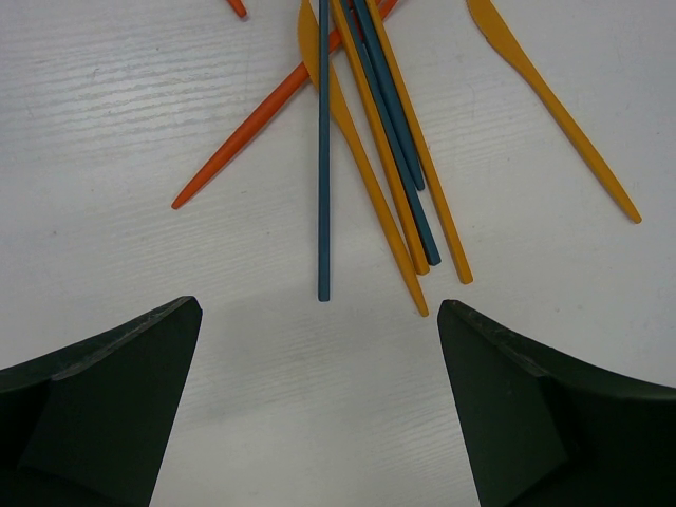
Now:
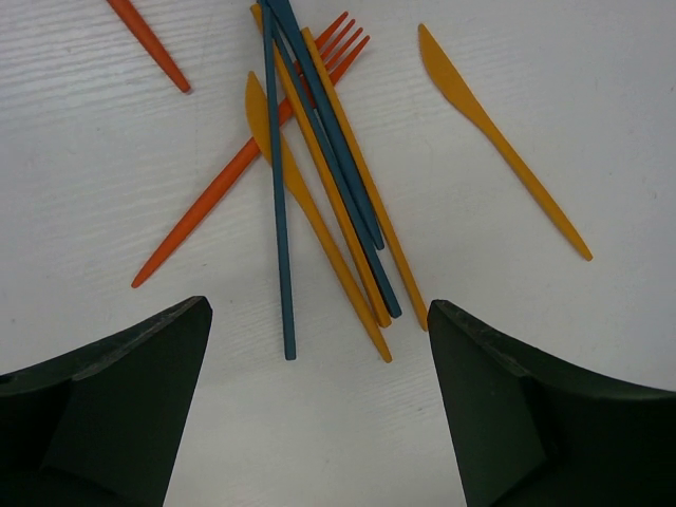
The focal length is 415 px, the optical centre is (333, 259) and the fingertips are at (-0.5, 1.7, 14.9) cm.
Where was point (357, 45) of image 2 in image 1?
out of view
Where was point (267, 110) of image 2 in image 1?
[318, 36]
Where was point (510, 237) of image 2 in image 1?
[554, 191]
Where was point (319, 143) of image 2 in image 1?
[366, 75]
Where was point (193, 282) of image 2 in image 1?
[231, 209]
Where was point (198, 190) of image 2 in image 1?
[245, 113]
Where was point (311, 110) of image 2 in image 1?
[359, 43]
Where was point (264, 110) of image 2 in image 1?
[315, 36]
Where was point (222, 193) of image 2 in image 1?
[268, 118]
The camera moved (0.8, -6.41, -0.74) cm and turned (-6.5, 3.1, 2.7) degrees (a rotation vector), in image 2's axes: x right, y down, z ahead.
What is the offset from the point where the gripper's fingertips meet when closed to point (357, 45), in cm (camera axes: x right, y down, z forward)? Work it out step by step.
Match in image 1: out of view, so can't triangulate
Estimated depth ~ 20.6 cm
Right of the camera = (x - centre x) * depth / focal length = (357 - 333) * 20.6 / 415 = 1.2 cm
Down from the camera = (y - centre y) * depth / focal length = (45 - 259) * 20.6 / 415 = -10.6 cm
Offset = (right, down, depth) - fingertips = (1.2, -10.6, 20.6) - (-0.5, 1.7, 14.9) = (1.7, -12.3, 5.7) cm
Between the fingers? no
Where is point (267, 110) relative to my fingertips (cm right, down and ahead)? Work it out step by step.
Match in image 1: (318, 36)
Lens distortion: small
Without the rotation = (318, 36) rotated by (6.5, -3.1, -2.7) degrees = (281, -28)
Shift in y = -28 - 110 = -138 px
Pixels from centre = -28 - 259 = -287 px
Depth = (focal length * move down - pixels from centre * move ahead) / shift = (415 * (-6.41) - (-287) * (-0.74)) / (-138) = (-2660.15 - 212.38) / (-138) = -2872.53 / (-138) = 20.8 cm
Right of the camera = (x - centre x) * depth / focal length = (267 - 333) * 20.8 / 415 = -3.3 cm
Down from the camera = (y - centre y) * depth / focal length = (110 - 259) * 20.8 / 415 = -7.5 cm
Offset = (right, down, depth) - fingertips = (-3.3, -7.5, 20.8) - (-0.5, 1.7, 14.9) = (-2.8, -9.2, 5.9) cm
Between the fingers? no
